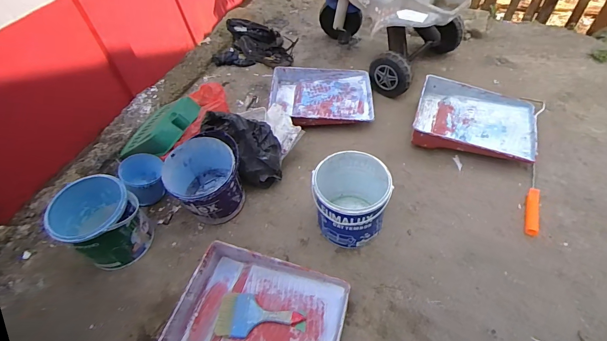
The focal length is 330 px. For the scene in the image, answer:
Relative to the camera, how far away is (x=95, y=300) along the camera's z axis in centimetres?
91.5

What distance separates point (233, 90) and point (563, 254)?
48.83 inches

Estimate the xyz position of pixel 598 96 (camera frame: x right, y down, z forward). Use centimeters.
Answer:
(108.4, -27.2, 122.4)

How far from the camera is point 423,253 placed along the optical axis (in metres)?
0.869

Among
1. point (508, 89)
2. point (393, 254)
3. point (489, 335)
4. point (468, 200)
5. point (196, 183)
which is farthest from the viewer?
point (508, 89)

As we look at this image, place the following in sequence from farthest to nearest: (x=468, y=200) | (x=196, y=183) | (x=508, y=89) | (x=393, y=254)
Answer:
(x=508, y=89) → (x=196, y=183) → (x=468, y=200) → (x=393, y=254)

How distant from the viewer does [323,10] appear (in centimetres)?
145.3

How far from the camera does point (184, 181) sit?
104.4 centimetres

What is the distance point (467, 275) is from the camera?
0.826 m

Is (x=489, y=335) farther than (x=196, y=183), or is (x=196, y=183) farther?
(x=196, y=183)

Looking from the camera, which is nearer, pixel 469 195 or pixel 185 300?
pixel 185 300

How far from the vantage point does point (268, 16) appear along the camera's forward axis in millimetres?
1700

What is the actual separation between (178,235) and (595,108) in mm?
1493

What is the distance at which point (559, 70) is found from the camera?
1.332 meters

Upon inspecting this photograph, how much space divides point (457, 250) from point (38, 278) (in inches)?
48.91

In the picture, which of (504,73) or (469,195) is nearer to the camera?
(469,195)

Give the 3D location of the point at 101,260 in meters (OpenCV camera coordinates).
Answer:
(-0.551, 0.244, 0.907)

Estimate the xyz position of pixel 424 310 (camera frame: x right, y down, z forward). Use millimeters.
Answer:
(284, 331, 785)

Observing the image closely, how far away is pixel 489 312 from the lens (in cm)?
76.8

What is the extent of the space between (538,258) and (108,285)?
3.774 ft

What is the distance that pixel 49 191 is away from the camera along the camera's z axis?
121.1cm

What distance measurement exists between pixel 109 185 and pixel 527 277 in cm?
115.8

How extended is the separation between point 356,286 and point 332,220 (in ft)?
0.584
